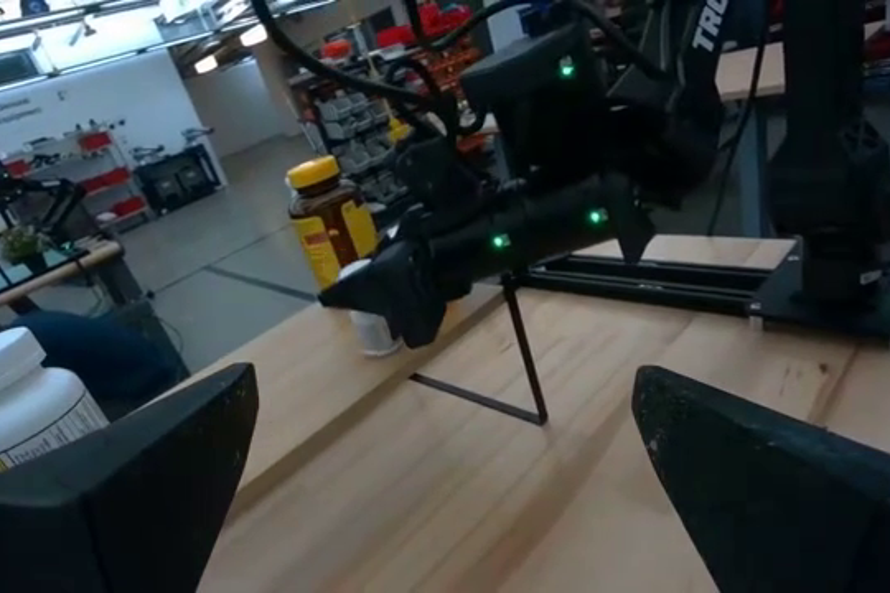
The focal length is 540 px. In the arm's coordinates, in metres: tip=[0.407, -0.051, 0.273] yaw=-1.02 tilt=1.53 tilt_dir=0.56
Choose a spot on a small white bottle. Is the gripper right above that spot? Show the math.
Small white bottle: pixel (28, 410)
Where the gripper would land: below the image
Offset right in the image ≈ -0.221 m
Offset up in the image ≈ 0.132 m
Image right, in the arm's axes = (cos(yaw), sin(yaw)) = (cos(-1.02), sin(-1.02)) = (0.523, -0.852)
Image up, in the arm's axes = (-sin(yaw), cos(yaw)) = (0.852, 0.523)
Move = offset right × image right + offset up × image up = -0.221 × (0.523, -0.852) + 0.132 × (0.852, 0.523) = (-0.003, 0.257) m
Target = tip + move = (0.407, -0.051) + (-0.003, 0.257) = (0.404, 0.206) m
Distance to move = √((-0.003)² + 0.257²) = 0.257 m
Lined up (within 0.02 m)? 0.257 ≥ 0.02, so no
